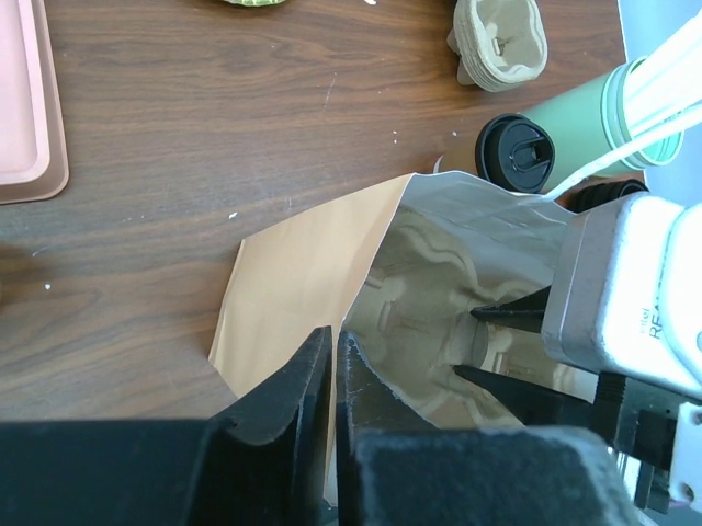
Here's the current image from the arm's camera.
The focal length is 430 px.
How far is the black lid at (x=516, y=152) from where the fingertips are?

around 32.8 centimetres

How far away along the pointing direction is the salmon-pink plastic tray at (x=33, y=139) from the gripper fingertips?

around 18.4 centimetres

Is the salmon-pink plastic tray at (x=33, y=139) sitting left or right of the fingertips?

left

